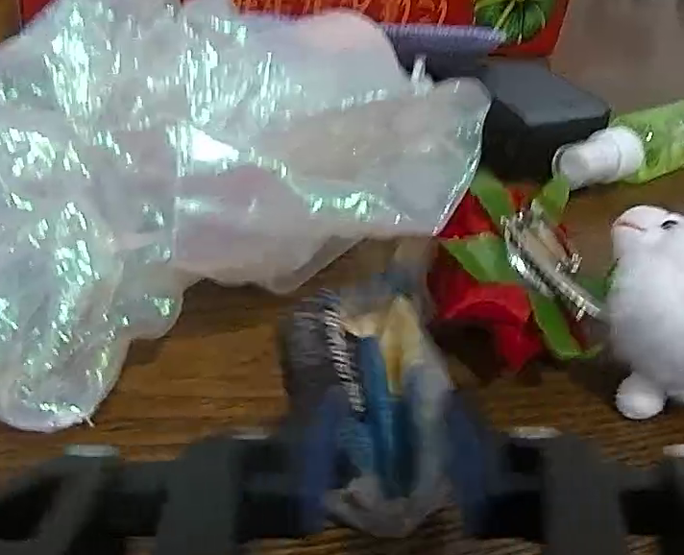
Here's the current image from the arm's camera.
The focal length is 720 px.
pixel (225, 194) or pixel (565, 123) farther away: Pixel (565, 123)
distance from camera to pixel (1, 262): 6.0 in
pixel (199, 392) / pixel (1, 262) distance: 2.4 in
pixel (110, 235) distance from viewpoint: 6.3 in
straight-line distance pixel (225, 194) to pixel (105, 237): 1.2 in
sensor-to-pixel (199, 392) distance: 7.3 in
